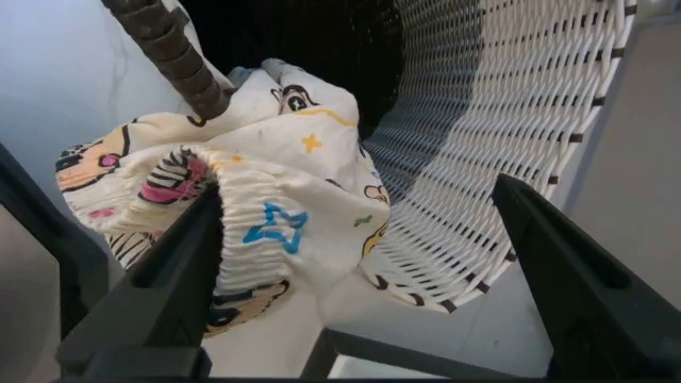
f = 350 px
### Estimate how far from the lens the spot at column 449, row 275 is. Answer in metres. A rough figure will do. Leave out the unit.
0.26

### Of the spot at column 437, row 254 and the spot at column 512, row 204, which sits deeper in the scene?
spot at column 437, row 254

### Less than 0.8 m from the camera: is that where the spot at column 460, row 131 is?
yes

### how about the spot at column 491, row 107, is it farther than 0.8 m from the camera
no

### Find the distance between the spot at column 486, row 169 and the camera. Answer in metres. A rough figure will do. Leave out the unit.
0.31

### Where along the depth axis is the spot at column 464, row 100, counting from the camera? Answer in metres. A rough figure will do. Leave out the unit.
0.37

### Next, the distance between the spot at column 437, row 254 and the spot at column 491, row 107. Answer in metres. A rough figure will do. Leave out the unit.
0.15

